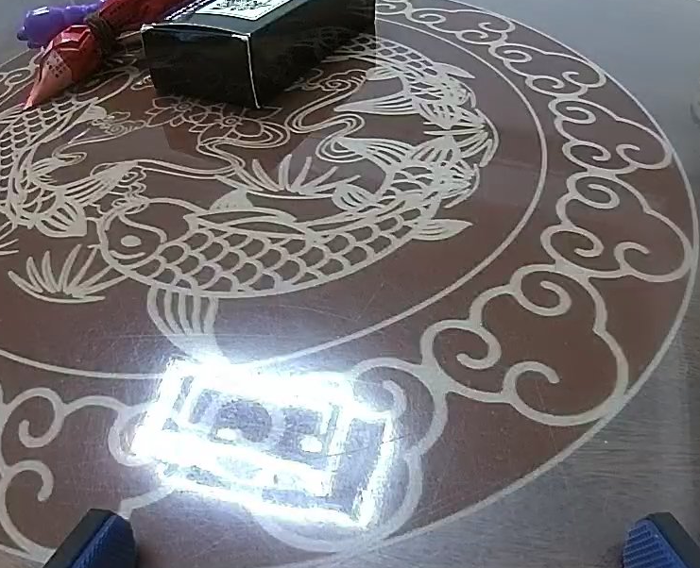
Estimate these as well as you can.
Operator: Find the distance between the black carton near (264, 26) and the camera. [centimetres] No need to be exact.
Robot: 19 centimetres
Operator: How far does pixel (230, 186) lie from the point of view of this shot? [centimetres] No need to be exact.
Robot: 18 centimetres
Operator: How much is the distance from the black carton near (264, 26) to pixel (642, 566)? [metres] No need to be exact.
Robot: 0.20 metres
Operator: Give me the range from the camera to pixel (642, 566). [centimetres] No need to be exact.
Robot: 9 centimetres
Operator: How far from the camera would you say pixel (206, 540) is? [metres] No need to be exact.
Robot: 0.10 metres
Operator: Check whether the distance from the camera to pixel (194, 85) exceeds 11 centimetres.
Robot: yes
